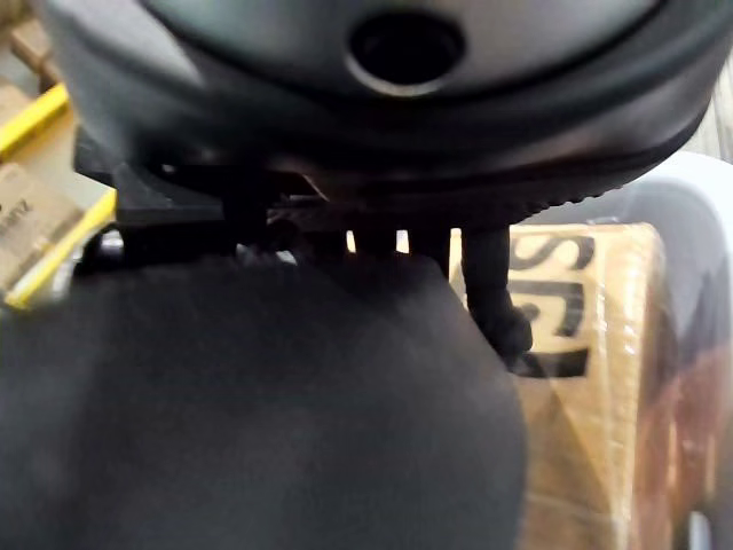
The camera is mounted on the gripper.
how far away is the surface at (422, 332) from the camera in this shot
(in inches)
roughly 2.2 inches

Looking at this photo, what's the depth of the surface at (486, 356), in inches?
roughly 2.6 inches

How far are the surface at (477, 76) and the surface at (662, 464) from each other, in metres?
roughly 0.176 metres

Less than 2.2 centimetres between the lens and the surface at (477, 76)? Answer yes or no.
no

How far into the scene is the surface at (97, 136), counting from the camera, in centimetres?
roughly 5.0 centimetres

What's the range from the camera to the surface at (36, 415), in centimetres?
roughly 3.6 centimetres

